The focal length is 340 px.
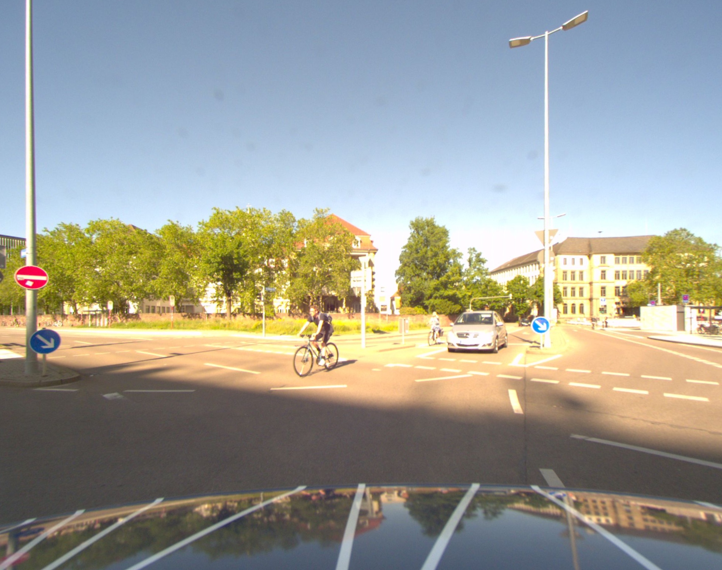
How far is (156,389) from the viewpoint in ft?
23.9

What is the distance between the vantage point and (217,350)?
14.9 meters

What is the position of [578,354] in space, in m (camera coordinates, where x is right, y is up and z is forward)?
(7.98, -2.56, 12.14)

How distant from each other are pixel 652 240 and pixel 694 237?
22.0 feet

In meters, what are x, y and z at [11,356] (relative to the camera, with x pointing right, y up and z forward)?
(-14.24, -2.95, 13.55)

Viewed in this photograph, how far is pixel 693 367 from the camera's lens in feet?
30.5

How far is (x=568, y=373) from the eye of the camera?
8.42 metres

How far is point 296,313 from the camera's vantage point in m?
54.2

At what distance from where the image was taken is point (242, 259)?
117ft

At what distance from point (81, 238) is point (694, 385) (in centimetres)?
7436

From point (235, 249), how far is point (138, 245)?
90.0 feet

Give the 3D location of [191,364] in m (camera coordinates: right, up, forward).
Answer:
(-5.55, -2.62, 10.83)

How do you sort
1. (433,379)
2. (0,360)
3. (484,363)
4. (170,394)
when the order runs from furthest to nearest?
(0,360) > (484,363) > (433,379) > (170,394)

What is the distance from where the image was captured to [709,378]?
763 centimetres

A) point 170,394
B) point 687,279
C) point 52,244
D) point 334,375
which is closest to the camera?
point 170,394

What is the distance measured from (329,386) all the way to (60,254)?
6686 cm

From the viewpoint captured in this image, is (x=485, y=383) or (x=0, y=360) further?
(x=0, y=360)

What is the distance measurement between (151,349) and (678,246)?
97.1m

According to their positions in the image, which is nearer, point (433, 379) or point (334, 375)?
point (433, 379)

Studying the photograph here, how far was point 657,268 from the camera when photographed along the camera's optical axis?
75664 mm

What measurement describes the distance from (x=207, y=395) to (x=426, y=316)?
5410cm

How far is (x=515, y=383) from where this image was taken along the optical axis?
23.8 ft

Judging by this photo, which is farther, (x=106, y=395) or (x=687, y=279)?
(x=687, y=279)
